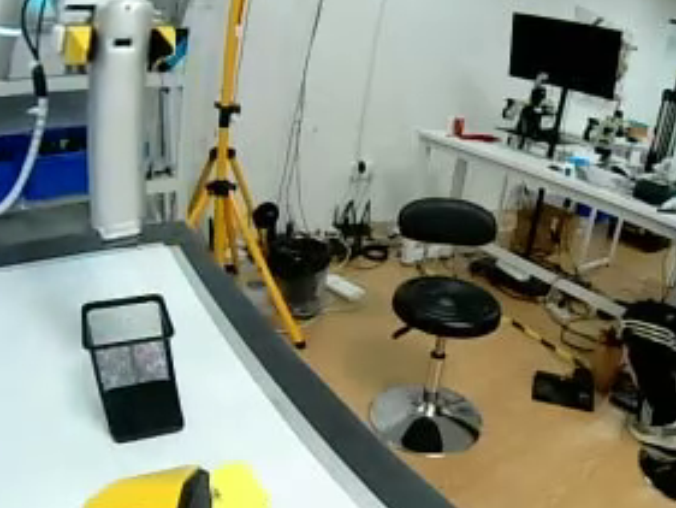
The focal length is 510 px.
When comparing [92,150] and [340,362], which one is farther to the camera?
[340,362]

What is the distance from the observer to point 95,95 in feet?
1.161

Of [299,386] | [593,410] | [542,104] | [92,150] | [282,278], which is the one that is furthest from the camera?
[542,104]

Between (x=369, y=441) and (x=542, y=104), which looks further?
(x=542, y=104)

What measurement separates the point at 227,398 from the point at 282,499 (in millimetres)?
135

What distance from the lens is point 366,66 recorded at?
9.552 feet

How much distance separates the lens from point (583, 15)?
370.2cm

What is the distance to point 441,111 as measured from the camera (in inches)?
130.69

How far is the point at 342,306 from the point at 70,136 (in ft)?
4.994

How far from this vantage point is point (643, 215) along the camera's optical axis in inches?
59.44

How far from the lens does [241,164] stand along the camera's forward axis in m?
2.737

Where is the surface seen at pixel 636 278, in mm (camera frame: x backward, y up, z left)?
(-3016, -166, -2009)

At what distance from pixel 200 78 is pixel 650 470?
2.601 m

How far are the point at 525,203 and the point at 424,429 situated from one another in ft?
8.334

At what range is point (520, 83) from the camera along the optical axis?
11.860ft

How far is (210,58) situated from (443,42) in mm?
1578

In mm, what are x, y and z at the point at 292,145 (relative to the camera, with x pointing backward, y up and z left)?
(-2863, 607, 279)

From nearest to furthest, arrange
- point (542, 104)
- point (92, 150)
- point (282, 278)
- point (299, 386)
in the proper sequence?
1. point (92, 150)
2. point (299, 386)
3. point (282, 278)
4. point (542, 104)

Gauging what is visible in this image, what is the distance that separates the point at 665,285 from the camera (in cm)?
291.5

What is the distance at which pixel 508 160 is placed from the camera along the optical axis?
81.02 inches

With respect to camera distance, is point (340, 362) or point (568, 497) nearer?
point (568, 497)

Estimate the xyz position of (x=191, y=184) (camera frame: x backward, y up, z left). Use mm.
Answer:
(-2575, 353, 785)

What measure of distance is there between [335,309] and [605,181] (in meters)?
1.291
